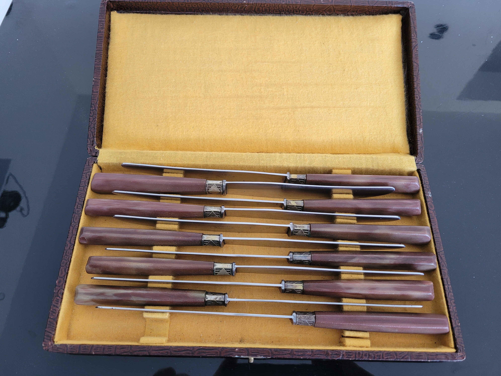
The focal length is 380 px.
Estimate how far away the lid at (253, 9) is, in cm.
32.4
